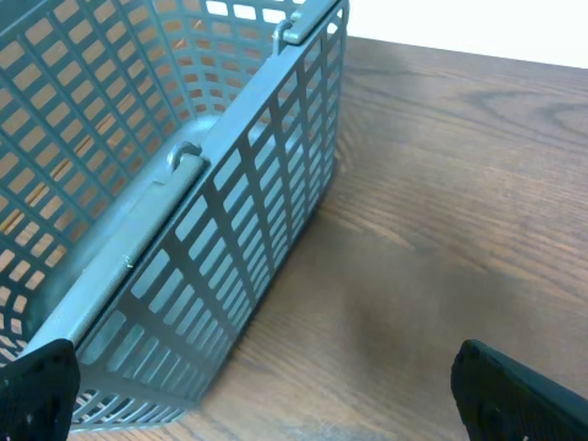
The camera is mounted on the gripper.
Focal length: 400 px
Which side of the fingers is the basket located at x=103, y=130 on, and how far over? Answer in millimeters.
183 millimetres left, roughly.
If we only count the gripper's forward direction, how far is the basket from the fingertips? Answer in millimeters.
Still 382 millimetres.
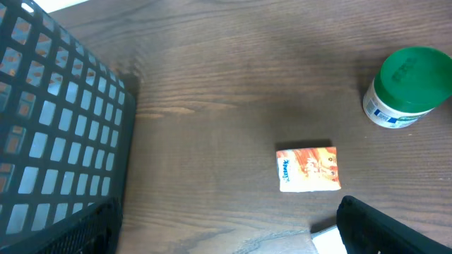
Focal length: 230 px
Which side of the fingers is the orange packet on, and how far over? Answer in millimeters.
98 millimetres right, roughly.
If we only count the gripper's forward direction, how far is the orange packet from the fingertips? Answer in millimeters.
Still 163 millimetres.
